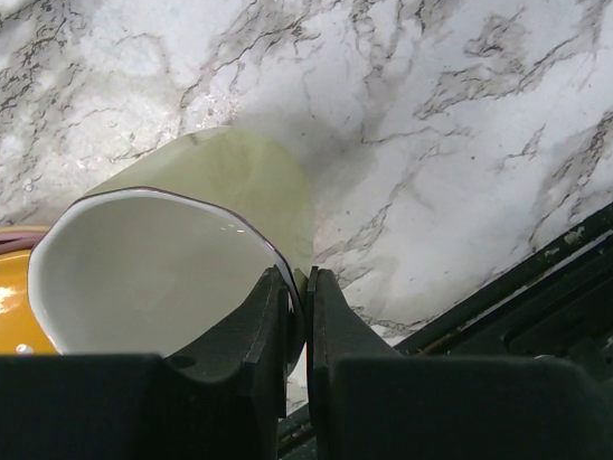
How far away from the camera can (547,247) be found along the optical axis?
0.27 meters

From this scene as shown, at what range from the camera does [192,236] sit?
0.565ft

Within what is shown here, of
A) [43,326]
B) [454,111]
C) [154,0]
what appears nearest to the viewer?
[43,326]

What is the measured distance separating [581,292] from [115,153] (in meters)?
0.29

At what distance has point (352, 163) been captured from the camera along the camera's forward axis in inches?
9.69

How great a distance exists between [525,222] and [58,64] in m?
0.27

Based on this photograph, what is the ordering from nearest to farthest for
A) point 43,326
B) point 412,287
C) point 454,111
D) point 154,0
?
point 43,326 < point 154,0 < point 454,111 < point 412,287

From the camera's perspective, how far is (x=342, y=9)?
0.22 m

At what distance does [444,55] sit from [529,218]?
0.362 feet

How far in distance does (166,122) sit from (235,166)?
3.78 inches

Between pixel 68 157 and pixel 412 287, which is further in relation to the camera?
pixel 412 287

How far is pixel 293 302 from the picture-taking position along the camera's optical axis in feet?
0.42

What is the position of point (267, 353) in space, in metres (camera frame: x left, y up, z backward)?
(0.007, -0.022, -0.081)

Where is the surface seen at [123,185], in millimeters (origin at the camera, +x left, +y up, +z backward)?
(51, 13, -124)

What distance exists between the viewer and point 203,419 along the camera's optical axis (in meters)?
0.05

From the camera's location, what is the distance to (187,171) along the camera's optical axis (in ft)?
0.45

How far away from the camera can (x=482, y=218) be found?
0.26 metres

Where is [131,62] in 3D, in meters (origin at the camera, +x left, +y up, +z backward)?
(0.090, 0.087, -0.226)

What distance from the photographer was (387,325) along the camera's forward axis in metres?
0.28

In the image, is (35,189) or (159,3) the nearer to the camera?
(159,3)

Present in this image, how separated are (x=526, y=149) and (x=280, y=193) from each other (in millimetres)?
156

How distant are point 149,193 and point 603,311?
28.6 centimetres

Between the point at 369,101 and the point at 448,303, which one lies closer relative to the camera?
the point at 369,101
